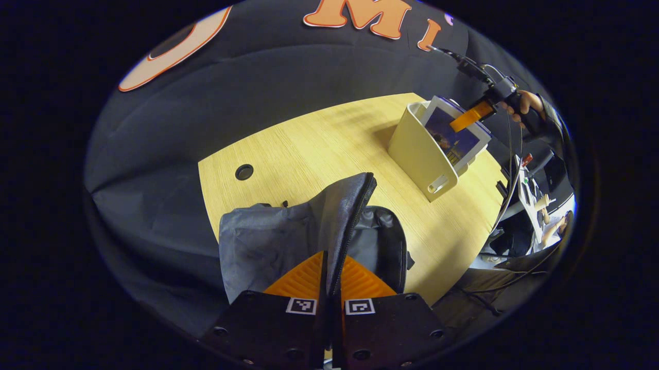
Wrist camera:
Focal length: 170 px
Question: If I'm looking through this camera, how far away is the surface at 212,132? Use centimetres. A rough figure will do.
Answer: 37 centimetres.

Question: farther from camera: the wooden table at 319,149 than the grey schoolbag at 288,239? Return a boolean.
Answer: True

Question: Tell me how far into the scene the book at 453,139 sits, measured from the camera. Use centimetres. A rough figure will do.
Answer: 29 centimetres.

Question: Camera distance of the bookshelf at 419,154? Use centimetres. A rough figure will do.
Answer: 37 centimetres.

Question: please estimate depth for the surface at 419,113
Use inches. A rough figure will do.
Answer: 15 inches.

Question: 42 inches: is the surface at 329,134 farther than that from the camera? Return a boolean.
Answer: False

